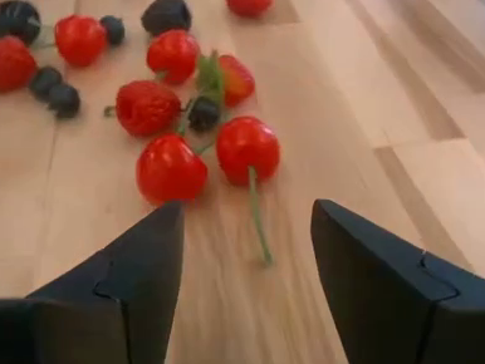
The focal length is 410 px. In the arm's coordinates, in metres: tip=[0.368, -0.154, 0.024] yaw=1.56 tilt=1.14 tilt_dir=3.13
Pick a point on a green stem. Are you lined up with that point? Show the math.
Green stem: at (253, 170)
Where the gripper would land if it went straight down: (249, 276)
Offset right in the picture ≈ 0.003 m
Offset up in the picture ≈ 0.034 m
Picture right, in the arm's axes = (cos(yaw), sin(yaw)) = (cos(1.56), sin(1.56)) = (0.011, 1.000)
Picture up, in the arm's axes = (-sin(yaw), cos(yaw)) = (-1.000, 0.011)
Move = offset right × picture right + offset up × picture up = 0.003 × (0.011, 1.000) + 0.034 × (-1.000, 0.011) = (-0.034, 0.003) m
New position = tip + move = (0.368, -0.154) + (-0.034, 0.003) = (0.334, -0.151) m
Length of the move = √((-0.034)² + 0.003²) = 0.034 m
Lined up (within 0.02 m)? 0.034 ≥ 0.02, so no
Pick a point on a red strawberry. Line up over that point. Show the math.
Red strawberry: at (6, 67)
Where the gripper would land if it went straight down: (249, 276)
Offset right in the picture ≈ -0.105 m
Offset up in the picture ≈ 0.092 m
Picture right, in the arm's axes = (cos(yaw), sin(yaw)) = (cos(1.56), sin(1.56)) = (0.011, 1.000)
Picture up, in the arm's axes = (-sin(yaw), cos(yaw)) = (-1.000, 0.011)
Move = offset right × picture right + offset up × picture up = -0.105 × (0.011, 1.000) + 0.092 × (-1.000, 0.011) = (-0.093, -0.104) m
New position = tip + move = (0.368, -0.154) + (-0.093, -0.104) = (0.275, -0.258) m
Length of the move = √((-0.093)² + (-0.104)²) = 0.140 m
Lined up before moving (within 0.02 m)? 0.140 ≥ 0.02, so no
